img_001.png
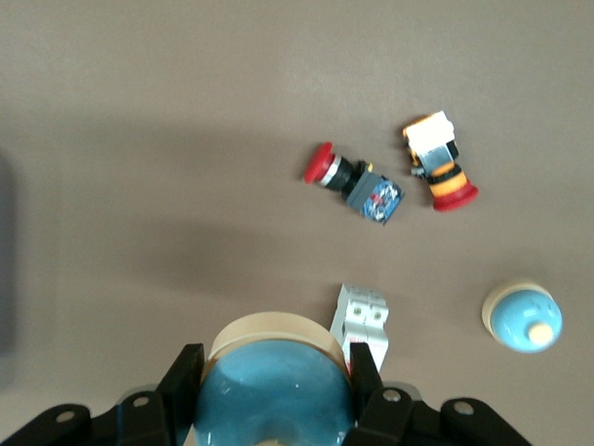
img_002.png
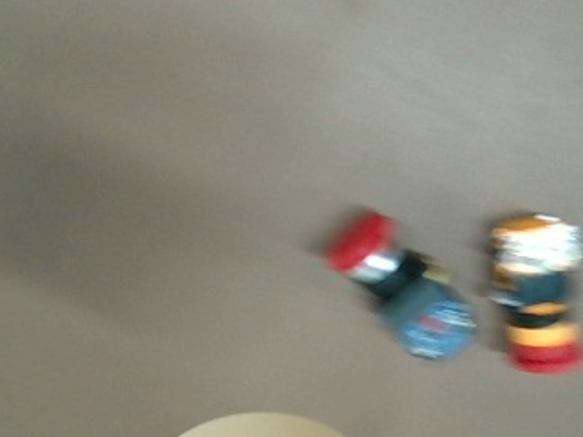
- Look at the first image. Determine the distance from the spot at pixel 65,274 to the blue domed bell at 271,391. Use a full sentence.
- Going straight from the spot at pixel 65,274 to the blue domed bell at 271,391 covers 313 mm.
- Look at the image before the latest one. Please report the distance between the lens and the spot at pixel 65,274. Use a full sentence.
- The camera sees the spot at pixel 65,274 at a depth of 355 mm.
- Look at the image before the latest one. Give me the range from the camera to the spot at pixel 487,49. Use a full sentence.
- The distance between the camera and the spot at pixel 487,49 comes out to 299 mm.
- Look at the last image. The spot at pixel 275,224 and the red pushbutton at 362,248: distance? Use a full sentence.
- The distance of the spot at pixel 275,224 from the red pushbutton at 362,248 is about 51 mm.
